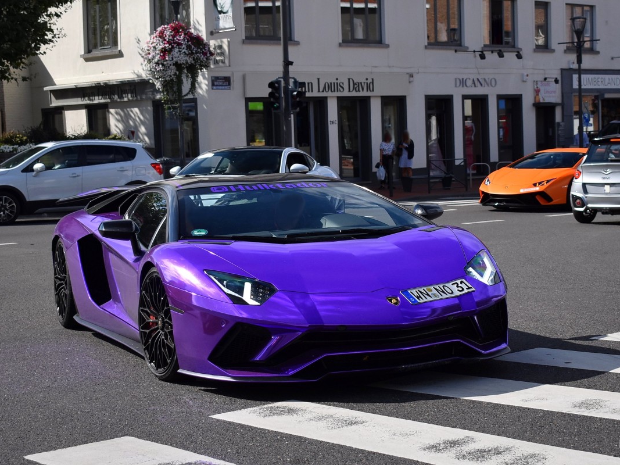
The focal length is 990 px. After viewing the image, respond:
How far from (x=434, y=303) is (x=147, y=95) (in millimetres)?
26439

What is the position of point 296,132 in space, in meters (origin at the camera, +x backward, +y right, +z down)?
(-31.24, -0.42, -3.16)

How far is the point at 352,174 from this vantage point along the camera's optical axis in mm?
32601

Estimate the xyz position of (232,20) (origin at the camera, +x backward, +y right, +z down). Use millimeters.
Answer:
(-27544, -2161, -5881)

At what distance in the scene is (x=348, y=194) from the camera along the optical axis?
688 centimetres

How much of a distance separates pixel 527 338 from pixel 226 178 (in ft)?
8.01

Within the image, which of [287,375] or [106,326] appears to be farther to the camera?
[106,326]

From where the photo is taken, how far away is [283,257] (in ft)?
18.6

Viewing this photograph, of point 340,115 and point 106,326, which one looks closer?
point 106,326

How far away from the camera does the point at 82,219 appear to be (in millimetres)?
7944

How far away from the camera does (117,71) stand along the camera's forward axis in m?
32.2

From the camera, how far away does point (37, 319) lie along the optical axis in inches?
339

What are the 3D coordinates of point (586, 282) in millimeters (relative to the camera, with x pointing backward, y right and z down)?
(-10076, 2827, 509)

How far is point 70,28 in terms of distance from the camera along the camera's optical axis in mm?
34551

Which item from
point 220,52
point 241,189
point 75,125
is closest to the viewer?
point 241,189

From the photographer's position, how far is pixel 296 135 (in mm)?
31300

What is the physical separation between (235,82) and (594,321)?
73.8 feet

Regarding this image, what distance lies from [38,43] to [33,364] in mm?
23990

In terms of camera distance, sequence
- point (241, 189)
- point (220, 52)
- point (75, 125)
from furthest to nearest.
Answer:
point (75, 125), point (220, 52), point (241, 189)

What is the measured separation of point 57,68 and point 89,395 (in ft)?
103

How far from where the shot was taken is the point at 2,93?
37.0m

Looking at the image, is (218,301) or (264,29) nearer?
(218,301)

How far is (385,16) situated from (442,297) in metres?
28.0
